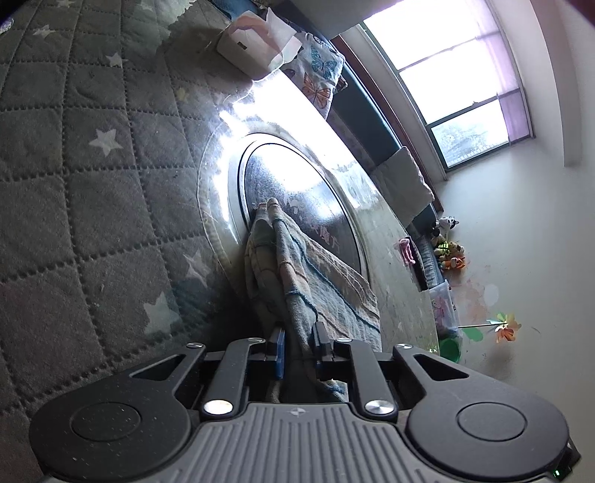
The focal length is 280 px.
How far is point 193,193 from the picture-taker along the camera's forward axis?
0.616 ft

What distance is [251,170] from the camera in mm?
263

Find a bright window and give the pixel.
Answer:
(465,74)

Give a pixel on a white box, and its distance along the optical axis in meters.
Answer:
(241, 48), 0.283 meters

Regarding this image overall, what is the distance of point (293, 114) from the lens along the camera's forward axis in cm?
40.8

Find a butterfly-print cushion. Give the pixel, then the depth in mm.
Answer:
(319, 74), 1282 mm

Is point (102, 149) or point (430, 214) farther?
point (430, 214)

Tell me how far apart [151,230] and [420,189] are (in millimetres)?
2225

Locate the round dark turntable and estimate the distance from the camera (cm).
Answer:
[297,193], 32.3 cm

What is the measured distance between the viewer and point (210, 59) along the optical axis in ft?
0.872

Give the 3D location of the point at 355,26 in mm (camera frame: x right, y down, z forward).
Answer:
(470, -1965, 1662)

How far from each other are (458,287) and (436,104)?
6.117 ft

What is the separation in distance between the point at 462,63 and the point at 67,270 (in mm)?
3152

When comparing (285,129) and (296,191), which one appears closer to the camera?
(296,191)

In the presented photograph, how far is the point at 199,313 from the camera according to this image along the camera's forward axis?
16.1 centimetres

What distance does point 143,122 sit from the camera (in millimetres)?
164

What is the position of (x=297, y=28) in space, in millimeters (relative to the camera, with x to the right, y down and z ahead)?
(-9, -1287, 1130)

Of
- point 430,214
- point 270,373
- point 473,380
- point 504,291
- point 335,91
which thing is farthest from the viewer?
point 430,214

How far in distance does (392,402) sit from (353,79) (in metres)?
1.930

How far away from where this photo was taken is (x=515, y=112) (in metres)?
2.027

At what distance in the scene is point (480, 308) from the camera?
6.268 ft
